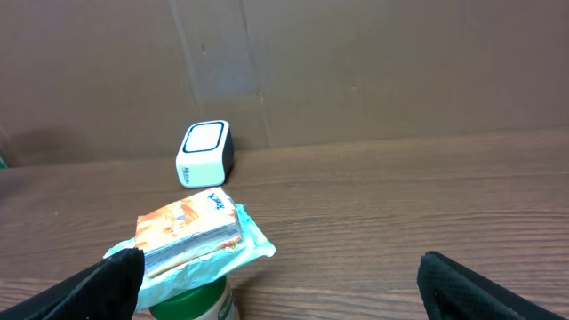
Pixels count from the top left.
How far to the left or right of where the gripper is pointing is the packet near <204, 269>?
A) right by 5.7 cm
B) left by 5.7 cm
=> B
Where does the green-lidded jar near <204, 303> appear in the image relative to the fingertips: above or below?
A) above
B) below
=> B
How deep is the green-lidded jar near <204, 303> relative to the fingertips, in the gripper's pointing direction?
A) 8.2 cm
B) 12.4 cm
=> A
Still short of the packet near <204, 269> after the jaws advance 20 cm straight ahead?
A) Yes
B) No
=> B
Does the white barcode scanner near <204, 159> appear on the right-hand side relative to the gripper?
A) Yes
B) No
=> B
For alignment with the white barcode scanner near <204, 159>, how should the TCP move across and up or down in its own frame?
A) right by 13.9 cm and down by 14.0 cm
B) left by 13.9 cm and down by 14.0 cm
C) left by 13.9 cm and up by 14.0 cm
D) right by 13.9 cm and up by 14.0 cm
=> B
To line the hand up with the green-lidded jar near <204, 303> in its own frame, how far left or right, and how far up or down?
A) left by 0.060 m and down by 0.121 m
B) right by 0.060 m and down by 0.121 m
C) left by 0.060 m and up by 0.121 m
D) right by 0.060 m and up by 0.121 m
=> A
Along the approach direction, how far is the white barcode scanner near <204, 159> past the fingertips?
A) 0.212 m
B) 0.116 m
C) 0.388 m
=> C
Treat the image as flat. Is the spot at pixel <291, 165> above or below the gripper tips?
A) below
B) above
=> B
